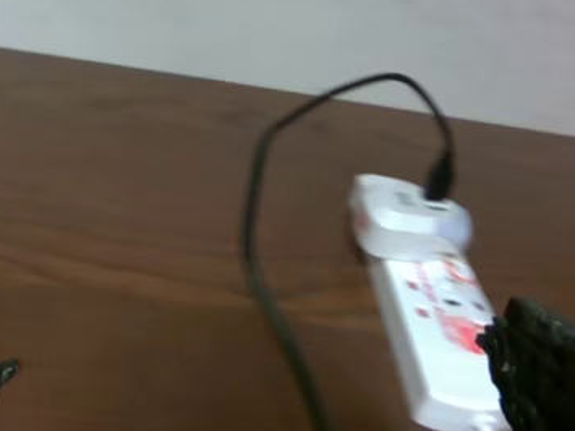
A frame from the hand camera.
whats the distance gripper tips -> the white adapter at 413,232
Estimated at 26.8 centimeters.
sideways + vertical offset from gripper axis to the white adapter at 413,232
Go 12.1 centimeters right and 10.8 centimeters down.
